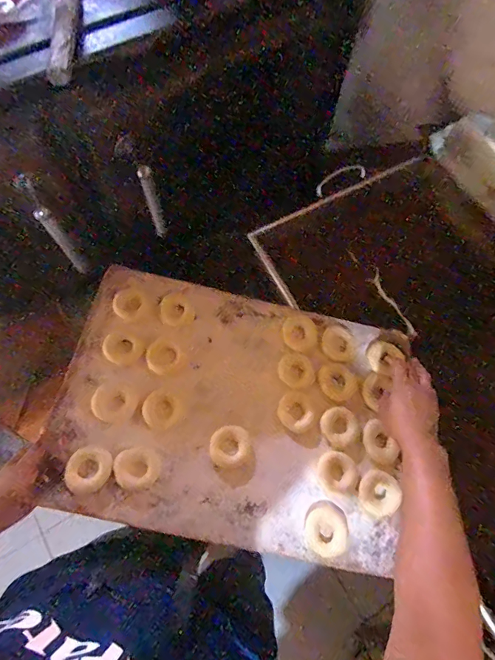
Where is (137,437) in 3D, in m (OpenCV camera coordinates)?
(-0.182, 0.177, 0.679)

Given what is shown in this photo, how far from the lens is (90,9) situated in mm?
624

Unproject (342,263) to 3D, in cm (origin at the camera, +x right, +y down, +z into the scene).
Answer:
(22.5, -15.8, 97.7)

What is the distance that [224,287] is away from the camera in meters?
0.905

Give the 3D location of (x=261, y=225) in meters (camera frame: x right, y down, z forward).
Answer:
(0.032, -0.229, 0.905)

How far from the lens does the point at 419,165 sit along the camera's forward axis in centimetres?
94.6

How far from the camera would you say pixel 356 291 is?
99.1cm

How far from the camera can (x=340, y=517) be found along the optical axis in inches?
25.83

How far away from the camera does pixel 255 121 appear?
2.709 ft

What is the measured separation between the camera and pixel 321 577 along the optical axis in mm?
623

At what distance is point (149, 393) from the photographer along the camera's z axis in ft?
2.350

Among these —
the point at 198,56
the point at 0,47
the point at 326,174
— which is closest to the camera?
the point at 0,47

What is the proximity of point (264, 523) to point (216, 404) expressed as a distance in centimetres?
20.4

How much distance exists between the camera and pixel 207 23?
0.695m

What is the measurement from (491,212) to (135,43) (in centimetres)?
80.4

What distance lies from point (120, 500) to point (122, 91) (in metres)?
0.653

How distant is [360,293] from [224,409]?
47.3 centimetres

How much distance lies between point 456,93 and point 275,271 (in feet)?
1.847

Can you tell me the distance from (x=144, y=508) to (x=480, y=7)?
1.126 meters

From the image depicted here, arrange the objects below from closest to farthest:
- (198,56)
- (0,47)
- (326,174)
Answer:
(0,47)
(198,56)
(326,174)

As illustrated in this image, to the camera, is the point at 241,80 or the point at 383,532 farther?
the point at 241,80

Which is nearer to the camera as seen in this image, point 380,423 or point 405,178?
point 380,423

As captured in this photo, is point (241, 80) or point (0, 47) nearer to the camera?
point (0, 47)
